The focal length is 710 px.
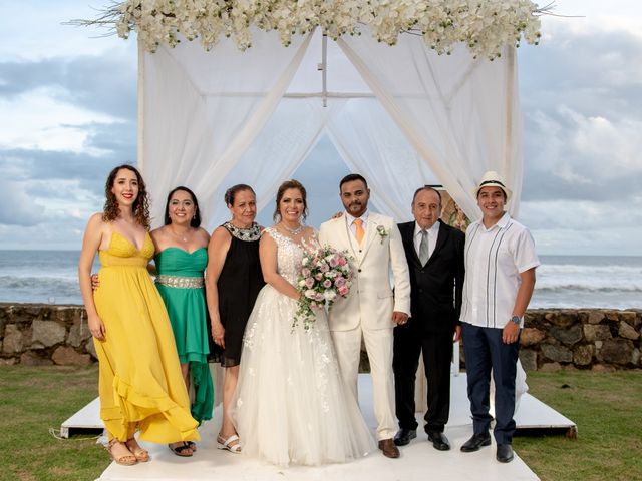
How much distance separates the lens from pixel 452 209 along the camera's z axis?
275 inches

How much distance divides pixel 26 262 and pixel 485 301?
109ft

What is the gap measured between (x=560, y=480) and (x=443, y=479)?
2.82 ft

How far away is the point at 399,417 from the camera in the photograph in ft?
15.8

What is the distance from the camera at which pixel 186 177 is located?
197 inches

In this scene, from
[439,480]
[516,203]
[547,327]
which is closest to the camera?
[439,480]

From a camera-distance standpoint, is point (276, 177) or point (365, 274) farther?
point (276, 177)

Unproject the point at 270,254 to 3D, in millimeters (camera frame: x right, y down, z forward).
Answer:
(-314, 84, 4414)

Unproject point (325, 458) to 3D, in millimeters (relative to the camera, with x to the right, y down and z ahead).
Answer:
(28, 1335, 4359)

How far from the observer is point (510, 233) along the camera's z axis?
4391 millimetres

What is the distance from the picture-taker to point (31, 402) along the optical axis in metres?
6.62

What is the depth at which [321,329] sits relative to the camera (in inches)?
176

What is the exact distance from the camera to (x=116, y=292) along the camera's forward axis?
427 cm

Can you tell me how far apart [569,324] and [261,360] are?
485 centimetres

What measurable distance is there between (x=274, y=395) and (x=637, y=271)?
29312 millimetres

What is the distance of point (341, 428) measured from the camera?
441cm

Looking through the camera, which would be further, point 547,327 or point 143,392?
point 547,327

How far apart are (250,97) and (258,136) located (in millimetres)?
1009

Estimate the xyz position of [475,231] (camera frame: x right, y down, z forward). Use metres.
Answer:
(0.99, -0.05, 4.57)

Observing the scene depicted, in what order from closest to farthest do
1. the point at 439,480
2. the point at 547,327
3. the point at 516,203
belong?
the point at 439,480 → the point at 516,203 → the point at 547,327

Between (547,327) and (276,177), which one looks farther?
(547,327)

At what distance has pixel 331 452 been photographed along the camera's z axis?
434 centimetres

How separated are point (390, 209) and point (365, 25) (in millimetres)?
1587
